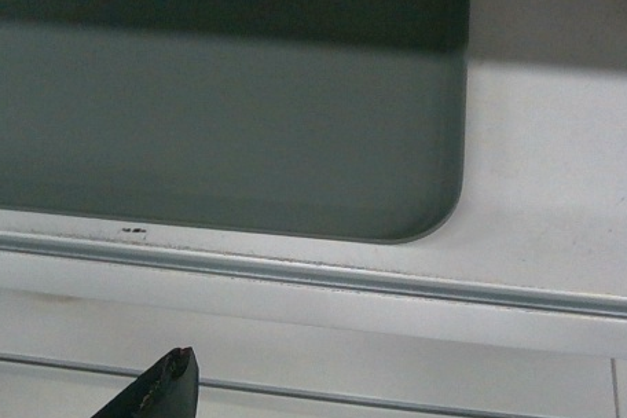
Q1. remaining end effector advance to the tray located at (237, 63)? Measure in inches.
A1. 9.3

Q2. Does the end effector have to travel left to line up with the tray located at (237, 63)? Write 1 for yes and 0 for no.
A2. 1

